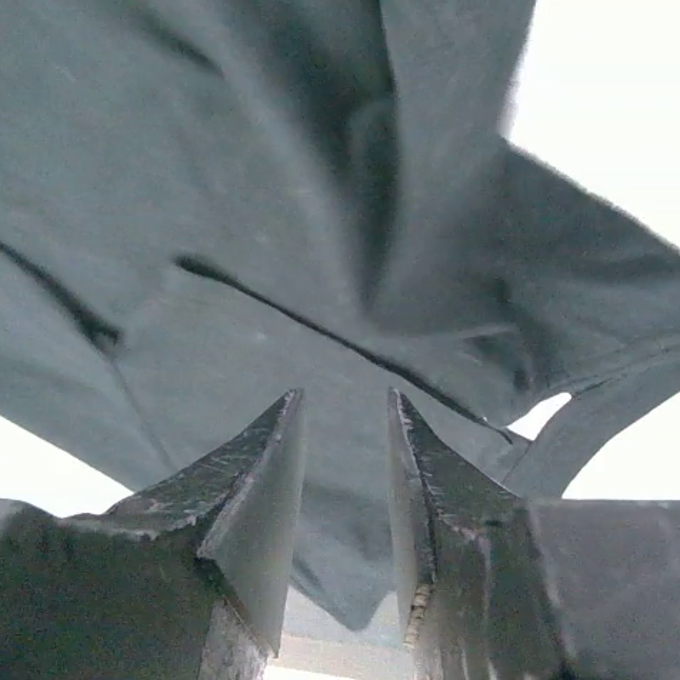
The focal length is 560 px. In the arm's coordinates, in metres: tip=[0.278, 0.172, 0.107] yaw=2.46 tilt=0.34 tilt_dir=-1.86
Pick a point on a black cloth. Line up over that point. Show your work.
Black cloth: pixel (183, 207)
Spot straight below the gripper: (384, 261)
Gap right in the image ≈ -0.081 m
Gap up in the image ≈ 0.019 m
Image right, in the arm's axes = (cos(yaw), sin(yaw)) = (cos(2.46), sin(2.46)) = (-0.777, 0.630)
Image up, in the arm's axes = (-sin(yaw), cos(yaw)) = (-0.630, -0.777)
Move = gap right × image right + gap up × image up = -0.081 × (-0.777, 0.630) + 0.019 × (-0.630, -0.777) = (0.051, -0.066) m
Target = tip + move = (0.278, 0.172) + (0.051, -0.066) = (0.329, 0.106) m
Length of the move = √(0.051² + (-0.066)²) = 0.083 m
Already lined up (within 0.02 m)? 0.083 ≥ 0.02, so no
